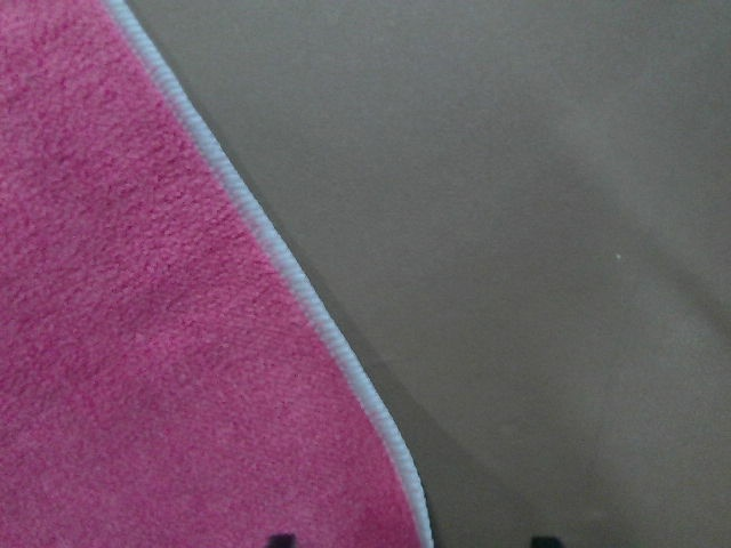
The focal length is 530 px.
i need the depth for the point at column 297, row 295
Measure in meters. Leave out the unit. 0.159
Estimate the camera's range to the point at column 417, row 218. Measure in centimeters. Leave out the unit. 15.5
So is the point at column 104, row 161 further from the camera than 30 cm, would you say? no
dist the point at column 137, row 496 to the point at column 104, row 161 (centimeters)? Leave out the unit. 10.5
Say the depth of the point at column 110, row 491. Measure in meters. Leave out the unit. 0.166
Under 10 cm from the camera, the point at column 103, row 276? no
